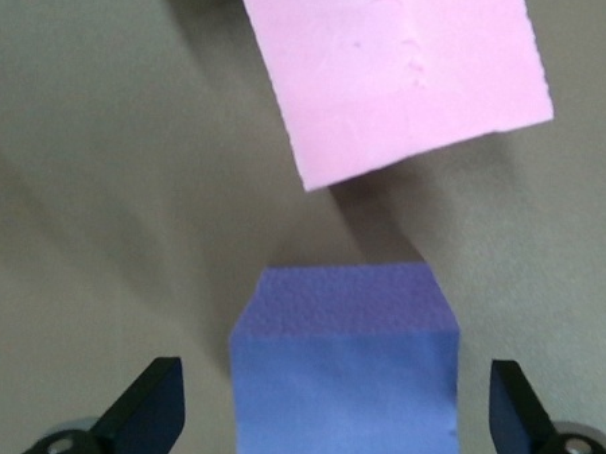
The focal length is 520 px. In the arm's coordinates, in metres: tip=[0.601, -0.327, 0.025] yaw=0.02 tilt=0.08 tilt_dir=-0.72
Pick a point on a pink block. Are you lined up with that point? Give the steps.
Pink block: at (392, 39)
Going straight down, the gripper lands at: (336, 389)
Gap right in the picture: about 0.016 m
Gap up in the picture: about 0.103 m
Picture right, in the arm's axes = (cos(yaw), sin(yaw)) = (cos(0.02), sin(0.02)) = (1.000, 0.020)
Picture up, in the arm's axes = (-sin(yaw), cos(yaw)) = (-0.020, 1.000)
Move = gap right * picture right + gap up * picture up = 0.016 * (1.000, 0.020) + 0.103 * (-0.020, 1.000) = (0.014, 0.103) m
Target = tip + move = (0.601, -0.327) + (0.014, 0.103) = (0.615, -0.224) m
Distance to move = sqrt(0.014^2 + 0.103^2) = 0.104 m
Lined up (within 0.02 m)? 0.104 >= 0.02, so no
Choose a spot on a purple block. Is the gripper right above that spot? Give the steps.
Purple block: at (345, 390)
Going straight down, the gripper lands at: (336, 389)
Gap right in the picture: about 0.003 m
Gap up in the picture: about 0.016 m
Picture right, in the arm's axes = (cos(yaw), sin(yaw)) = (cos(0.02), sin(0.02)) = (1.000, 0.020)
Picture up, in the arm's axes = (-sin(yaw), cos(yaw)) = (-0.020, 1.000)
Move = gap right * picture right + gap up * picture up = 0.003 * (1.000, 0.020) + 0.016 * (-0.020, 1.000) = (0.003, 0.016) m
Target = tip + move = (0.601, -0.327) + (0.003, 0.016) = (0.604, -0.311) m
Distance to move = sqrt(0.003^2 + 0.016^2) = 0.016 m
Lined up (within 0.02 m)? 0.016 < 0.02, so yes
